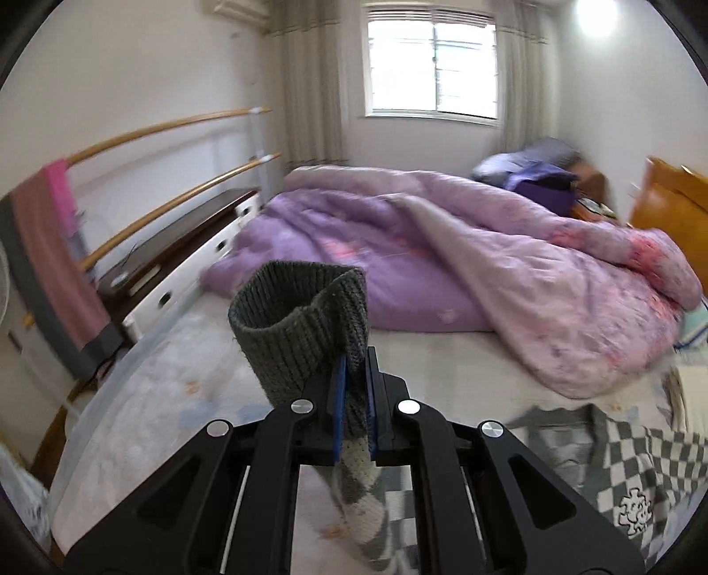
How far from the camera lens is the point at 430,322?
0.569 m

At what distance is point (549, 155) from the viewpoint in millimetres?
1684

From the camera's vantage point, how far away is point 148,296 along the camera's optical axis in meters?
1.114

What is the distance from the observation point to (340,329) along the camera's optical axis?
11.1 centimetres

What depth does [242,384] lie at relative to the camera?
48.3 cm

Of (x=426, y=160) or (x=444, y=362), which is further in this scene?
(x=426, y=160)

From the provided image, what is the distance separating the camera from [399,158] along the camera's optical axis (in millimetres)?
2660

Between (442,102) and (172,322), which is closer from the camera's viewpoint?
(172,322)

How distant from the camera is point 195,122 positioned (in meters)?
1.390

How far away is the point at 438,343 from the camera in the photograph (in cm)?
56.3

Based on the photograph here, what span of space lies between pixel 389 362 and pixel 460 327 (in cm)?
17.9

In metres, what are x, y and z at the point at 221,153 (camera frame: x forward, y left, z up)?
(1.945, 1.144, 1.157)

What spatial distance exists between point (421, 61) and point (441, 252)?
109.04 inches

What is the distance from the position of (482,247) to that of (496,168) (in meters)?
1.804

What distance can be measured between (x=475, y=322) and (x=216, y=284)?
2.209 ft

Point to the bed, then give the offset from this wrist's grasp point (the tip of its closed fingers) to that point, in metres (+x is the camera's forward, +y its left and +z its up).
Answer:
(443, 367), offset (0.380, -0.179, -0.125)

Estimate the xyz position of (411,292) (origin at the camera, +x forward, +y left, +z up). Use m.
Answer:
(0.589, -0.126, -0.010)

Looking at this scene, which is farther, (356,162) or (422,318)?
(356,162)

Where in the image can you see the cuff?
[300, 319]
